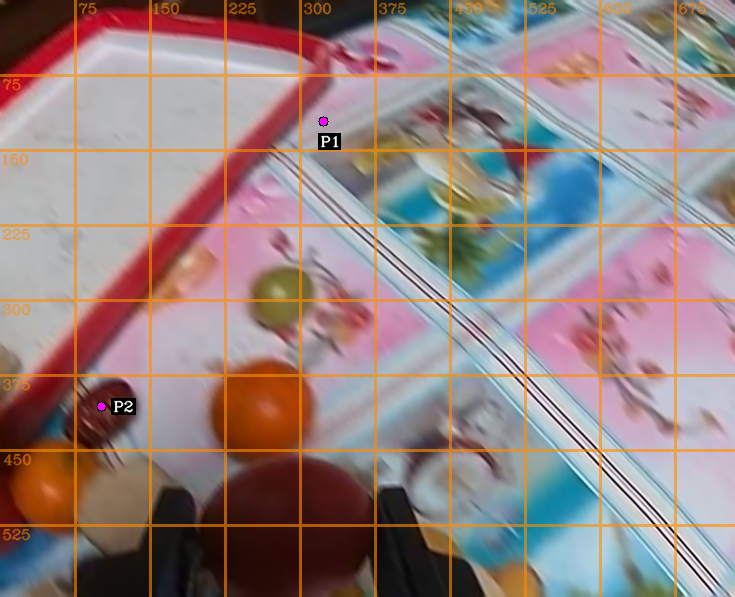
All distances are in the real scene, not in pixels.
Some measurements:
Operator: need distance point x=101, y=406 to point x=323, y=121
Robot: Roughly 7.9 inches.
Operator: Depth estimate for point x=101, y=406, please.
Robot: Point x=101, y=406 sits about 8.1 inches away.
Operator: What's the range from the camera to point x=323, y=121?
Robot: Estimated at 13.0 inches.
